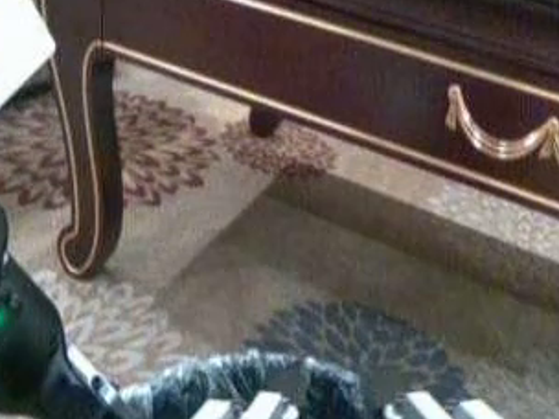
Tell me how far it is between pixel x=78, y=223 and pixel x=427, y=294.
[A] 62 centimeters
[B] 126 centimeters
[C] 15 centimeters
[D] 31 centimeters
A
Checking: how far is pixel x=526, y=283 from pixel x=547, y=92?
[A] 62 centimeters
[B] 113 centimeters
A
Which lies at the greater depth: pixel x=541, y=28 or pixel x=427, y=294?
[A] pixel x=427, y=294
[B] pixel x=541, y=28
A
